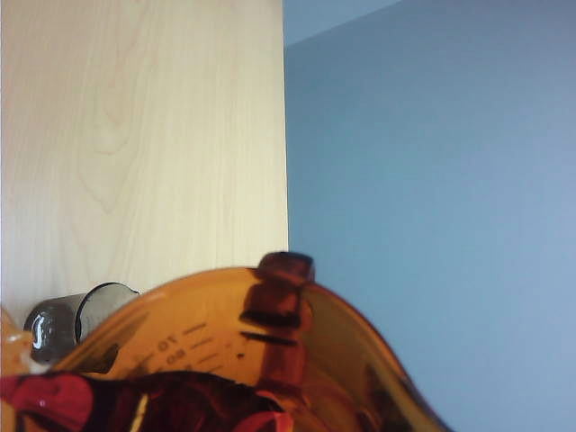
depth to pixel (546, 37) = 169.9 cm
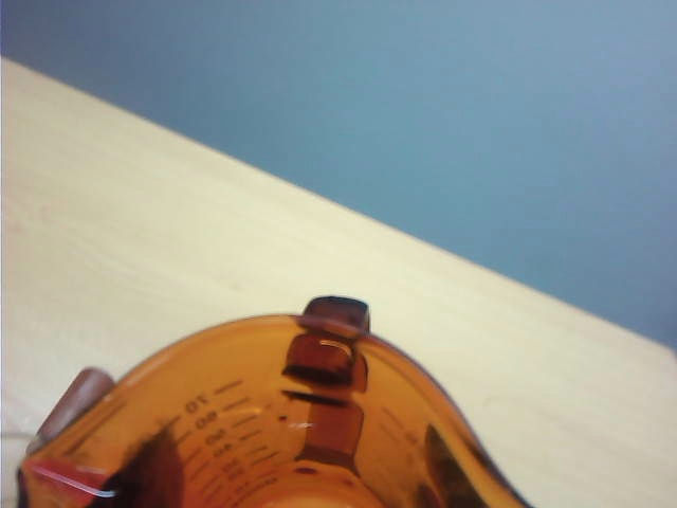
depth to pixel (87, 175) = 44.0 cm
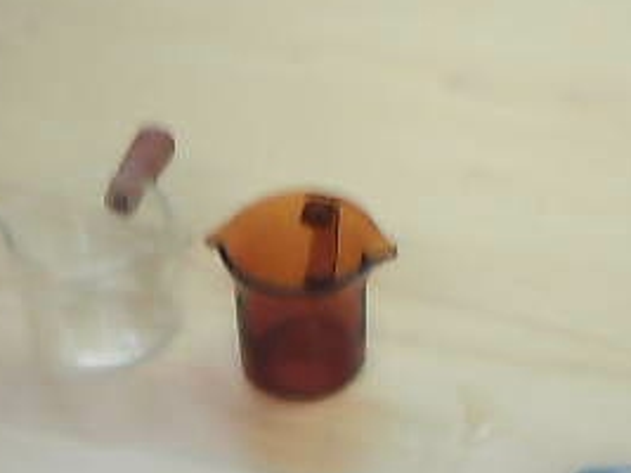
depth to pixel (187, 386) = 44.3 cm
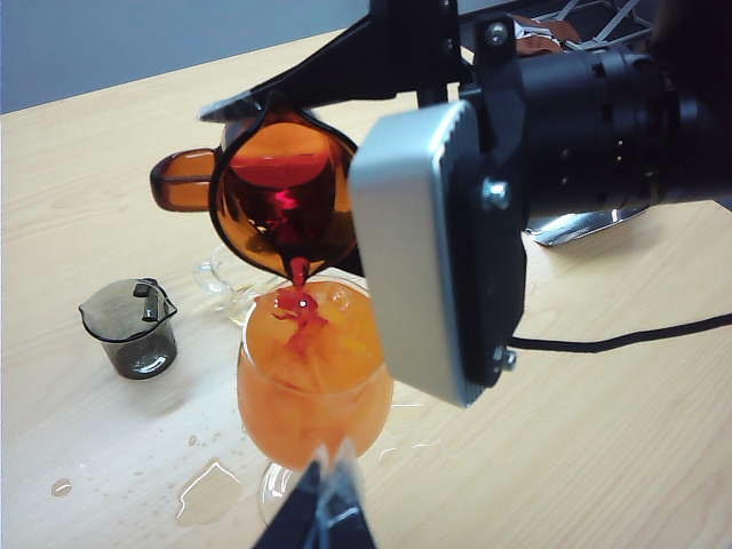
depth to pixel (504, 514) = 37.9 cm
